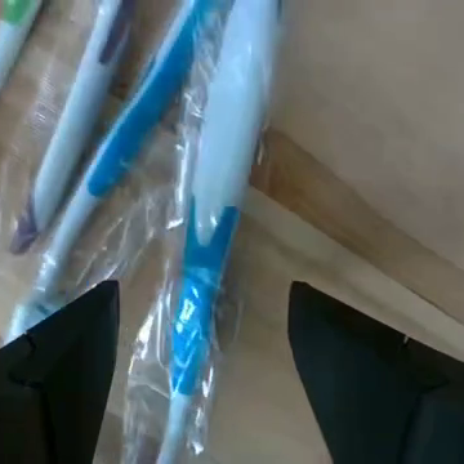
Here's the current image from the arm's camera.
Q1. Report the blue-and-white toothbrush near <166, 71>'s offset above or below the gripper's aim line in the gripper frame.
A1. up: 5.8 cm

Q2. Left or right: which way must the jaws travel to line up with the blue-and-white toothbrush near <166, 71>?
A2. left

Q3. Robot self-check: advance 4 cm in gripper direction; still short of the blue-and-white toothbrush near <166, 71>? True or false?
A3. false

